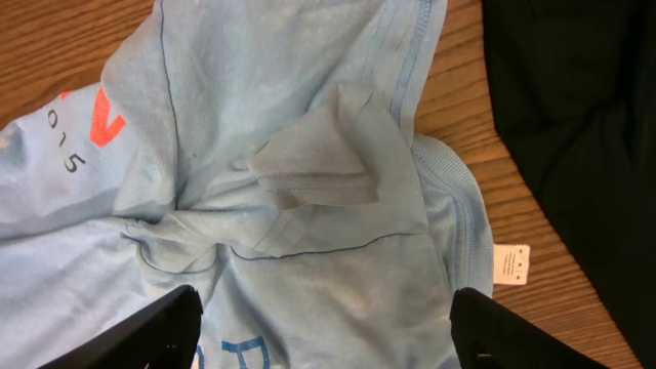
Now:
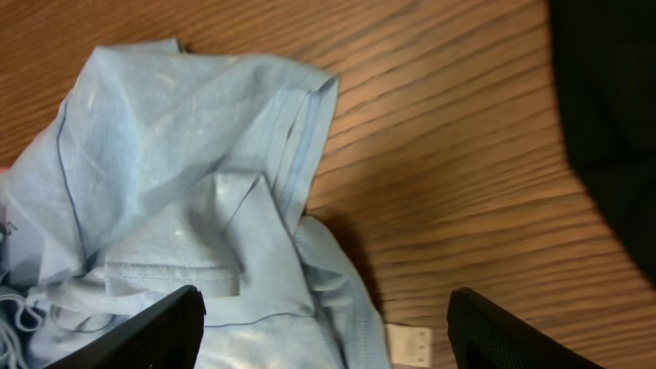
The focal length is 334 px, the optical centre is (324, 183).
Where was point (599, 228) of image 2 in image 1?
[521, 189]
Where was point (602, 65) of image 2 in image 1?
[525, 41]
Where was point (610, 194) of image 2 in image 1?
[530, 158]
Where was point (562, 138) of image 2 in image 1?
[490, 108]
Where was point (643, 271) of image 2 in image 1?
[553, 226]
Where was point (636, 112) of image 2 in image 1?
[551, 84]
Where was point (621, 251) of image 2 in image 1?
[538, 210]
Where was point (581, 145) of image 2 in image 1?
[507, 113]
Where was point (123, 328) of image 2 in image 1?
on the gripper
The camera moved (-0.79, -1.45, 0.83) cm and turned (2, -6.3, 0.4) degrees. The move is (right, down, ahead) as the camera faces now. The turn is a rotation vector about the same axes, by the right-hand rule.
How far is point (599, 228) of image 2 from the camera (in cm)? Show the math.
In image 1: (521, 189)
Lens distortion: small
Corrected for the turn = (521, 189) rotated by (-2, 6.3, -0.4) degrees = (575, 200)
Parallax in y = 200 − 228 = -28 px
Pixels from centre = 200 − 183 = 17 px
Depth = (focal length × move down − pixels from centre × move ahead) / parallax = (334 × (-1.45) − 17 × 0.83) / (-28) = (-484.3 − 14.11) / (-28) = -498.41 / (-28) = 17.8 cm
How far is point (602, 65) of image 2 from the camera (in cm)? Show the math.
In image 1: (525, 41)
Lens distortion: small
Corrected for the turn = (525, 41) rotated by (-2, 6.3, -0.4) degrees = (574, 43)
Parallax in x = 574 − 602 = -28 px
Pixels from centre = 574 − 324 = 250 px
Depth = (focal length × move right − pixels from centre × move ahead) / parallax = (334 × (-0.79) − 250 × 0.83) / (-28) = (-263.86 − 207.5) / (-28) = -471.36 / (-28) = 16.8 cm
